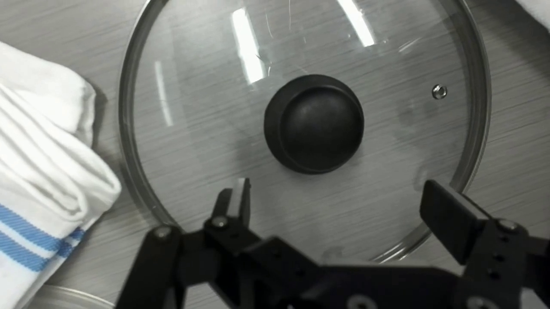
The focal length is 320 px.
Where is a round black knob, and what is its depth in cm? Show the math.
Pixel: (314, 119)
Endpoints: (264, 124), (363, 124)
Size in pixels = 363 − 264 = 99 px
True size ≈ 5.5 cm
Distance from the camera = focal length × true size ÷ size in pixels = 320 × 5.5 ÷ 99 = 17.8 cm
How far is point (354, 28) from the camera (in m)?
0.209
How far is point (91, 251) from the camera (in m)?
0.237
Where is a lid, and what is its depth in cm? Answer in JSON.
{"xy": [316, 97], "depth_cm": 16.4}
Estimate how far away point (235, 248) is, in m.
0.101
